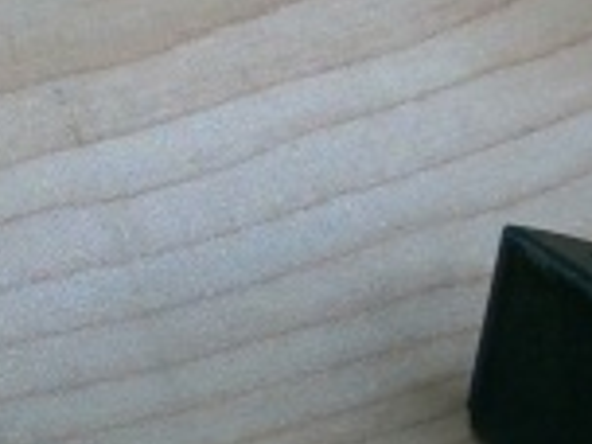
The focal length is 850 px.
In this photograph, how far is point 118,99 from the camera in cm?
12.1

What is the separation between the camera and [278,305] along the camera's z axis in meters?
0.111

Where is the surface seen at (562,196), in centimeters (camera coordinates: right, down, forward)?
(3.5, -0.3, 12.9)

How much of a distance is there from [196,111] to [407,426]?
0.170 ft

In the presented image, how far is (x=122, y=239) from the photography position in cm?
11.0

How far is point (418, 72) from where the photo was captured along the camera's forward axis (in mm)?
135

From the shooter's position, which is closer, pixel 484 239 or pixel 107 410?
pixel 107 410

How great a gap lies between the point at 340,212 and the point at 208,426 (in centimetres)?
3.6

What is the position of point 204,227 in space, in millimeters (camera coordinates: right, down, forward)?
(-12, 1, 114)

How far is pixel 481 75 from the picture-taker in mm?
137

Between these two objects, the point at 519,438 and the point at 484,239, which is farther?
the point at 484,239

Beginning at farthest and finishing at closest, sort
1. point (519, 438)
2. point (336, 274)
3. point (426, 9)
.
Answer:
point (426, 9) → point (336, 274) → point (519, 438)

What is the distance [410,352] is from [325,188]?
25mm

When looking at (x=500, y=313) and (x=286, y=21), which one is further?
(x=286, y=21)

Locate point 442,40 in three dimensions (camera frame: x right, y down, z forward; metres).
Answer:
(0.021, -0.027, 0.139)

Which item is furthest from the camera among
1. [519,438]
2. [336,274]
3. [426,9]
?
[426,9]

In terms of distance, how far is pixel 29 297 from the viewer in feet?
0.338

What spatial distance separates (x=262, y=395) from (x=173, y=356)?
1.2 centimetres

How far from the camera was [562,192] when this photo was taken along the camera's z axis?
129mm

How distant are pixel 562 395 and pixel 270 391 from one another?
0.109 ft

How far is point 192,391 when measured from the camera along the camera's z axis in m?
0.102

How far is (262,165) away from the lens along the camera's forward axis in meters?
0.121

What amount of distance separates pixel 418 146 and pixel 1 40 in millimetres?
62
